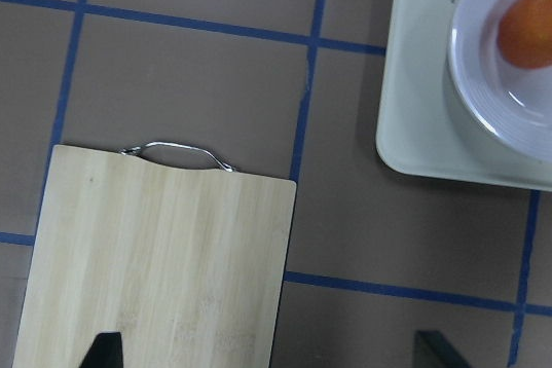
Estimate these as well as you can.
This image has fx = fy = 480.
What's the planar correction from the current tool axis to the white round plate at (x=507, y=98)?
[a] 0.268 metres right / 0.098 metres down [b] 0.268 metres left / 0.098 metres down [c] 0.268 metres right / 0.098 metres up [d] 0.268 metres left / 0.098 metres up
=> [c] 0.268 metres right / 0.098 metres up
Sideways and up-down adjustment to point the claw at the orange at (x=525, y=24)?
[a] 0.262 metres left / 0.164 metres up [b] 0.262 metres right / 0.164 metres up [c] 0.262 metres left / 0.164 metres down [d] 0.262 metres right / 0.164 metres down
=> [b] 0.262 metres right / 0.164 metres up
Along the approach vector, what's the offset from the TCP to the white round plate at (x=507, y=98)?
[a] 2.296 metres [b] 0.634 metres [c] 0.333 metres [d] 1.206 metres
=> [c] 0.333 metres
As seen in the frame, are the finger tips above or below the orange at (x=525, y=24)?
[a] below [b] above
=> [a] below
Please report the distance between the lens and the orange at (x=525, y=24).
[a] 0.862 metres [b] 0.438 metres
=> [b] 0.438 metres
